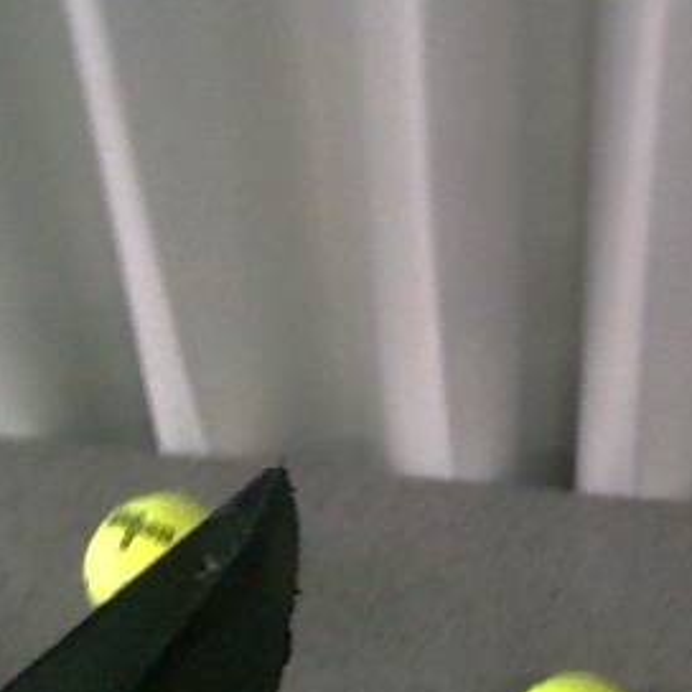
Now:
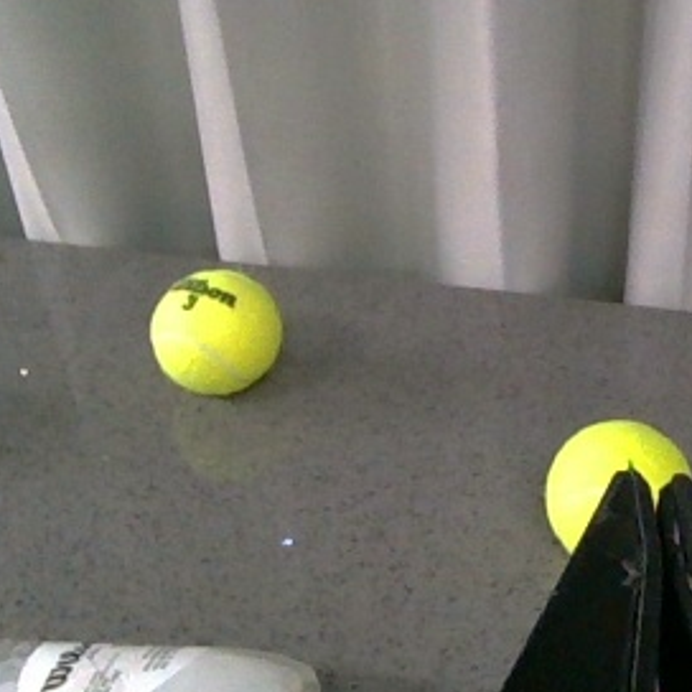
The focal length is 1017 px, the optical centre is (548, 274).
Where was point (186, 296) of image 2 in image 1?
[123, 533]
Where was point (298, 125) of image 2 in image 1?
[237, 324]
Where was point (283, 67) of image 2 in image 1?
[220, 271]
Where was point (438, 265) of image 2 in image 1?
[384, 449]
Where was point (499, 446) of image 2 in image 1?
[450, 678]
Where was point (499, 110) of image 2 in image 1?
[443, 317]
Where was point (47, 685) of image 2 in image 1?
out of view
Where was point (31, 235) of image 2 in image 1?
out of view
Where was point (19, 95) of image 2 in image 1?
out of view
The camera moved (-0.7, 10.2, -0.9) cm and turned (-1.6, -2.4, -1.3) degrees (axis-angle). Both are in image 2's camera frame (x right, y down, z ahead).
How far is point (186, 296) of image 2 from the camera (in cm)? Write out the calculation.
Same point in image 1: (123, 533)
Lens distortion: small
Corrected for the turn = (123, 533) rotated by (1.6, 2.4, 1.3) degrees = (169, 490)
Shift in y = 490 - 296 = 194 px
Pixels from centre = 490 - 274 = 216 px
Depth = (focal length * move down - pixels from centre * move ahead) / shift = (1017 * 10.2 - 216 * (-0.9)) / 194 = (10373.4 - (-194.4)) / 194 = 10567.8 / 194 = 54.5 cm
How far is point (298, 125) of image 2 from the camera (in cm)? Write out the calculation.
Same point in image 1: (237, 324)
Lens distortion: small
Corrected for the turn = (237, 324) rotated by (1.6, 2.4, 1.3) degrees = (283, 289)
Shift in y = 289 - 125 = 164 px
Pixels from centre = 289 - 274 = 15 px
Depth = (focal length * move down - pixels from centre * move ahead) / shift = (1017 * 10.2 - 15 * (-0.9)) / 164 = (10373.4 - (-13.5)) / 164 = 10386.9 / 164 = 63.3 cm
